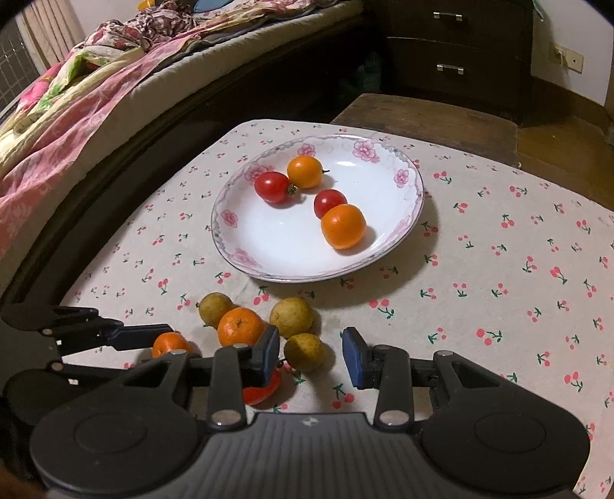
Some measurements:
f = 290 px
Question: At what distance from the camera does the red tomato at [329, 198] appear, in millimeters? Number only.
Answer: 231

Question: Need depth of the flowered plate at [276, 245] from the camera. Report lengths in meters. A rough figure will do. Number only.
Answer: 0.25

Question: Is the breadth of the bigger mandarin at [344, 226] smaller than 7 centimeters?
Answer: Yes.

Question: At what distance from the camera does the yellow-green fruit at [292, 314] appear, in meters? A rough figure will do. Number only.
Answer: 0.18

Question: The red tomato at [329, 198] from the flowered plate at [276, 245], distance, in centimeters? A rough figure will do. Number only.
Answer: 6

